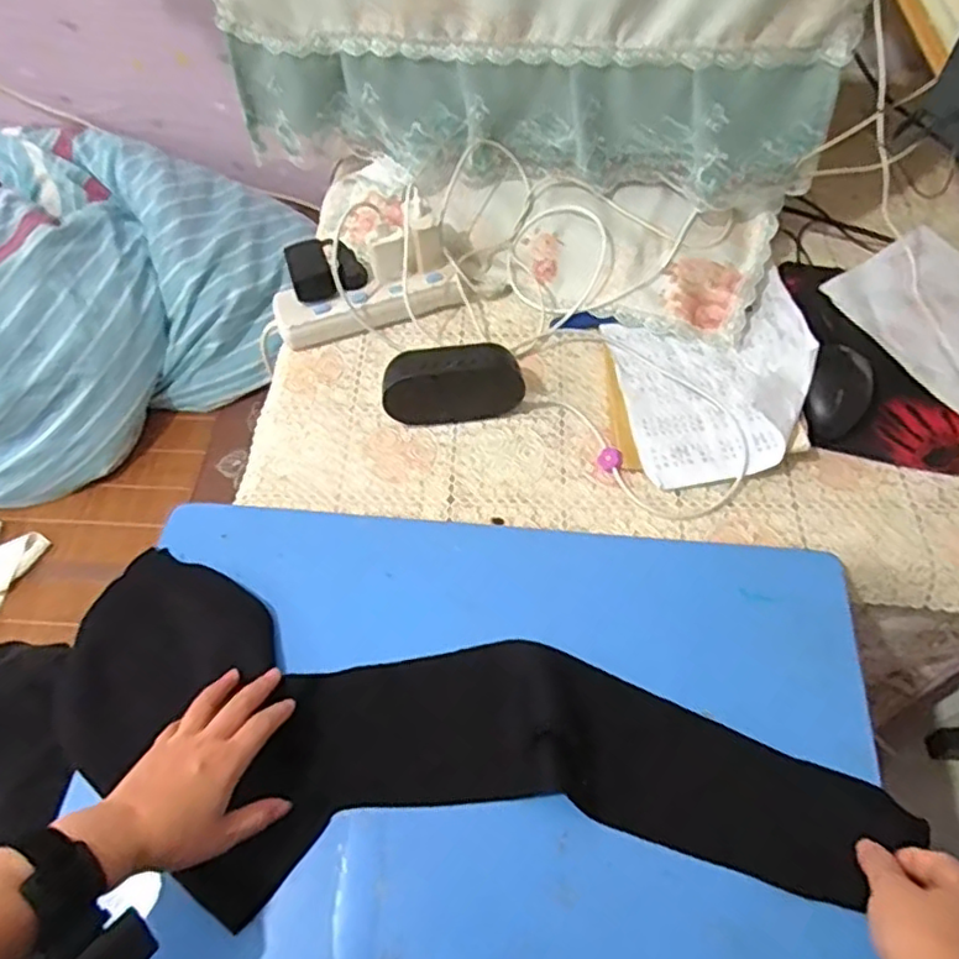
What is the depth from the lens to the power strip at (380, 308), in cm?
77.8
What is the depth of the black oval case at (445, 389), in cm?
70.8
